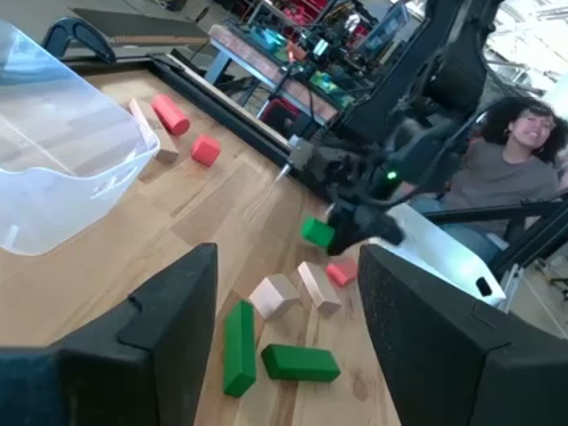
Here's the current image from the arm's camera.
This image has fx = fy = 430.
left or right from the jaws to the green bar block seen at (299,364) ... Right.
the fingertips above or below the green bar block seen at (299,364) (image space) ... Above.
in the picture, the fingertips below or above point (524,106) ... Below.
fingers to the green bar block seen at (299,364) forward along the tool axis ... 19.3 cm.
